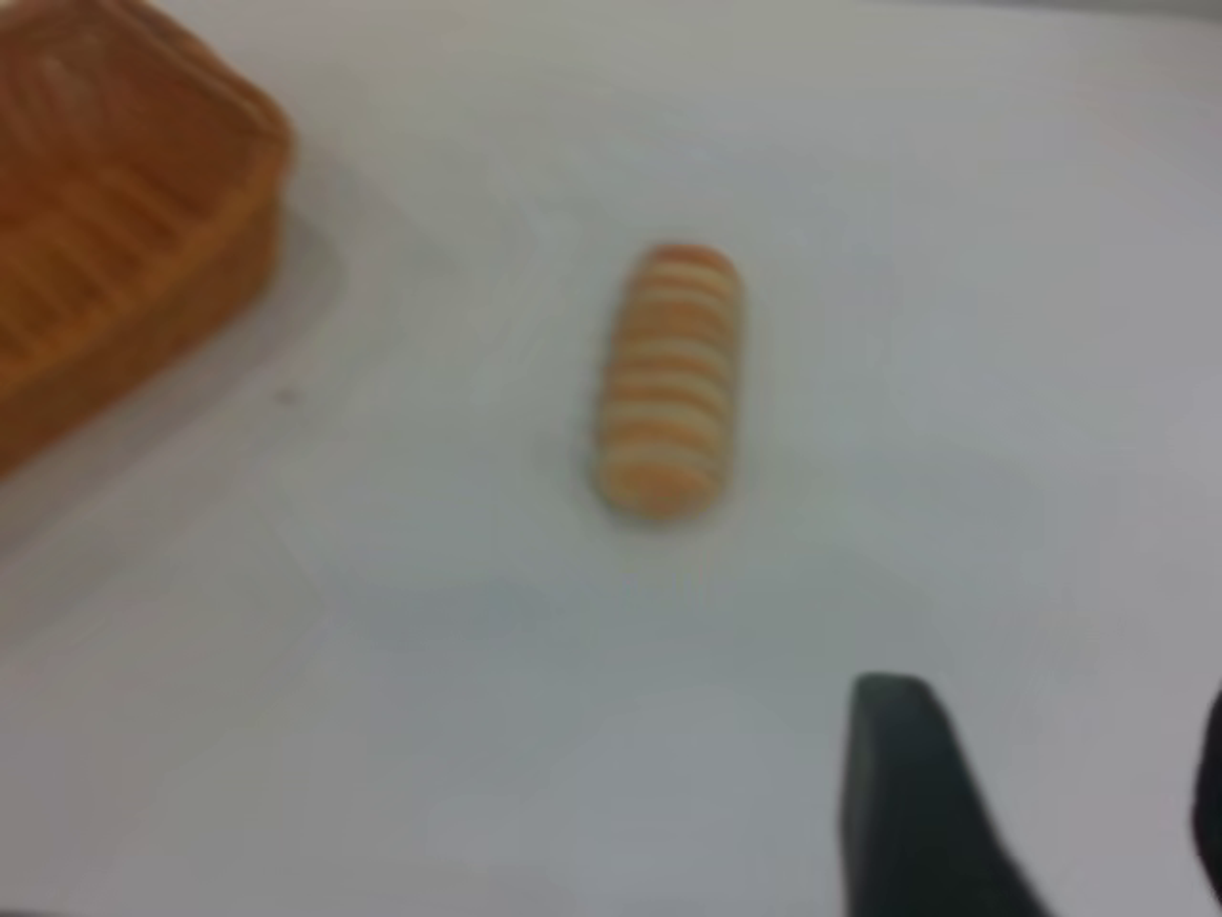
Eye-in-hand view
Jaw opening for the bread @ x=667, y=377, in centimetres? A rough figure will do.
It measures about 7 cm.
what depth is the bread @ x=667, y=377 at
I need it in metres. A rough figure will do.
About 0.51 m from the camera.
